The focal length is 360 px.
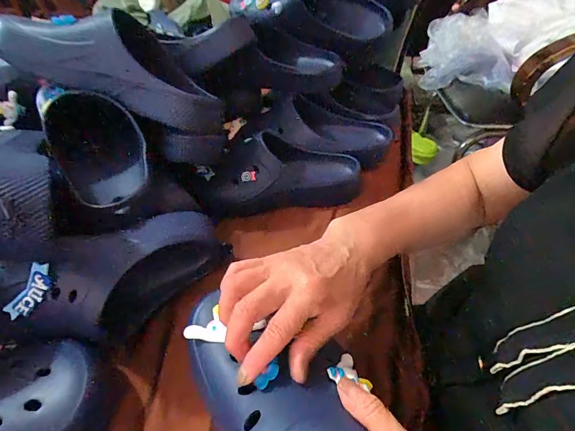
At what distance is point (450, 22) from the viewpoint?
1109 mm

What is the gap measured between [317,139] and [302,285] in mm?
348

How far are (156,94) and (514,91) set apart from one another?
888 mm

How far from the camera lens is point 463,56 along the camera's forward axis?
107.9 centimetres

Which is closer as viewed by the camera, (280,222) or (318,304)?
(318,304)

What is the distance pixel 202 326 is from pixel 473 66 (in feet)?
3.769

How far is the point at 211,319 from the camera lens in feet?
0.978

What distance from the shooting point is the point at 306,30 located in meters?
0.577

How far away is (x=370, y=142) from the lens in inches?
22.34

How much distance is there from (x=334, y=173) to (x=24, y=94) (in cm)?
46.9

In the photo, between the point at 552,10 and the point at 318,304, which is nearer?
the point at 318,304

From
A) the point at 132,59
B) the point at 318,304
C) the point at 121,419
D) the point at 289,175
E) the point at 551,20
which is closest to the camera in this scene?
the point at 318,304

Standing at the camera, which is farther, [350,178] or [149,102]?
[350,178]

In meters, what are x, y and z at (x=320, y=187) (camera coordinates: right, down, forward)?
(0.046, -0.039, 0.492)

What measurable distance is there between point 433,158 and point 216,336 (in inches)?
53.26

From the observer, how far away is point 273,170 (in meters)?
0.483

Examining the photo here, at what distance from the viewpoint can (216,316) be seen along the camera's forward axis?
29.8 cm

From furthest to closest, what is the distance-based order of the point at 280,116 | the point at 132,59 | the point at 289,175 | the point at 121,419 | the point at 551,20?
1. the point at 551,20
2. the point at 280,116
3. the point at 289,175
4. the point at 132,59
5. the point at 121,419

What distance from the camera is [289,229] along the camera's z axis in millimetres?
483

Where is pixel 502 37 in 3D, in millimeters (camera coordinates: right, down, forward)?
(582, -481, 962)

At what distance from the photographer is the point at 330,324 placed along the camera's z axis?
0.263 metres

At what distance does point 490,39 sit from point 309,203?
0.834 m

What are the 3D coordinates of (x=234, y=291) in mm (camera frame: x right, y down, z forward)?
(-40, 56, 264)
